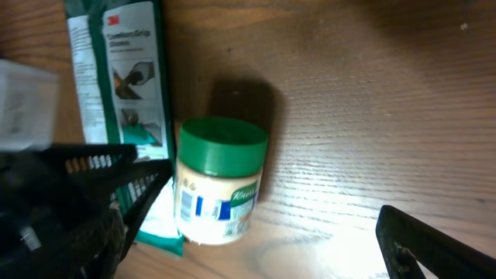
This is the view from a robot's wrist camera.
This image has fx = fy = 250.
The z-distance from the camera to the smooth green plastic cap seen at 222,142 is 6 inches.
The separation between the fingertips and the barcode seen at 187,198 measures 4 inches.
From the hand's current position, the smooth green plastic cap seen at 222,142 is to the left.
